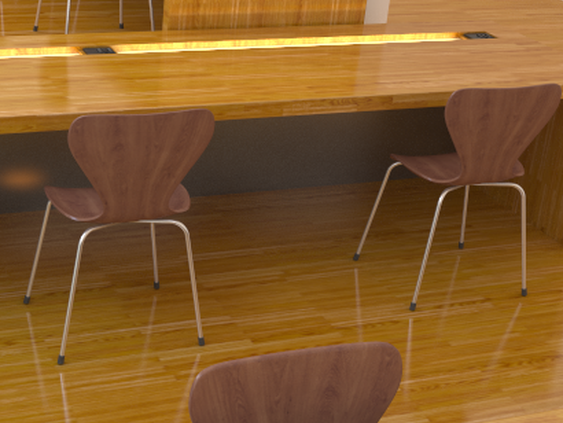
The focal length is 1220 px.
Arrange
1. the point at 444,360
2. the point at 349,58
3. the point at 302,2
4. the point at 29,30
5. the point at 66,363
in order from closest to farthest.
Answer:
the point at 66,363
the point at 444,360
the point at 349,58
the point at 302,2
the point at 29,30

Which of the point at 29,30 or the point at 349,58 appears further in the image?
the point at 29,30

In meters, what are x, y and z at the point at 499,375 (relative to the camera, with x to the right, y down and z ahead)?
(0.60, 0.46, 3.42)

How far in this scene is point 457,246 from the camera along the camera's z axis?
13.8 feet

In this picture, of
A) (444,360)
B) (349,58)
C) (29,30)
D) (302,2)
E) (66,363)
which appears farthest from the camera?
(29,30)

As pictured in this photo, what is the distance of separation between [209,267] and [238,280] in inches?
4.9

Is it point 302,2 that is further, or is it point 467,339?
point 302,2

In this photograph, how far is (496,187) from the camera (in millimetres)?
4642

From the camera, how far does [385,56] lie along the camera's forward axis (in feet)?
13.3

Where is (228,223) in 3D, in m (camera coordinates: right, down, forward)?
(-0.18, 0.04, 4.20)

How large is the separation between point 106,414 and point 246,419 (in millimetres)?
1115

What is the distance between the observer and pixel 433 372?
134 inches

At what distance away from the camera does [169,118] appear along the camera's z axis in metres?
3.06

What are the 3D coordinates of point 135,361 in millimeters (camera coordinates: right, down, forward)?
(-397, 408, 3271)

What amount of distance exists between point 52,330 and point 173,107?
2.33 feet

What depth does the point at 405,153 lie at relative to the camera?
186 inches

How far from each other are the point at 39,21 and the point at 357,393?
3.29m

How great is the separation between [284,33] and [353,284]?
0.94 m

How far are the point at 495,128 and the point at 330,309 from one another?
0.71 m

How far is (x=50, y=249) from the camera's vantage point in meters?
3.87

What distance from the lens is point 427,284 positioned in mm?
3911

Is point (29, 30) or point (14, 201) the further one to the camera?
point (29, 30)

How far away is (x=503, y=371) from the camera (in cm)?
344
